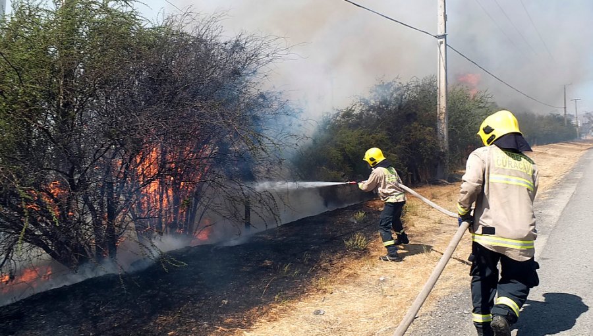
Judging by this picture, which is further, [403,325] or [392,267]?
[392,267]

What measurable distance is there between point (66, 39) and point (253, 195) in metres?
2.95

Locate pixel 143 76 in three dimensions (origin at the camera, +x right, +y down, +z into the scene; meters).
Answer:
(-1.57, -0.94, 4.20)

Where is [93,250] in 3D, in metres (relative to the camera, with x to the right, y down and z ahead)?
(-2.09, 0.85, 4.23)

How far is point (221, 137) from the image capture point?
15.9 ft

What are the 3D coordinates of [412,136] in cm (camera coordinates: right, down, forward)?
(354, -97, 1245)

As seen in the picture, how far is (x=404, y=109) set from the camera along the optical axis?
41.6 feet

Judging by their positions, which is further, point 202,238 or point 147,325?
point 202,238

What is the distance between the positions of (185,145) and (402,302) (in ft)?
9.28

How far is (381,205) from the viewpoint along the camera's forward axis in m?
9.86

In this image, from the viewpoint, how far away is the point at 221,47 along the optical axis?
5.26m

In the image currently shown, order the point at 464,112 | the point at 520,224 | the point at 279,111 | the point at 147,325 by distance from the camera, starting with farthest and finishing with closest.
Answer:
the point at 464,112 → the point at 279,111 → the point at 147,325 → the point at 520,224

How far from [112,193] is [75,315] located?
3.73 feet

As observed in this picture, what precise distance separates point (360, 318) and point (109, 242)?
263 centimetres

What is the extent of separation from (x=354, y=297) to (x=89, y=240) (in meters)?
2.75

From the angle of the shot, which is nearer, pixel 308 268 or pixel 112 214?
pixel 112 214

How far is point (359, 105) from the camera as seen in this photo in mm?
11953

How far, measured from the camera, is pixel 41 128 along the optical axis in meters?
3.42

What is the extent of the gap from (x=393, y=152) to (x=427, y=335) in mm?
8682

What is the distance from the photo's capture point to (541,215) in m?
7.53

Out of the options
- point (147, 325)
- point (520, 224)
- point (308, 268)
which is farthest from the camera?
point (308, 268)

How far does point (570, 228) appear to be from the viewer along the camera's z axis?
20.9ft

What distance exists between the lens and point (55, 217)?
351 centimetres
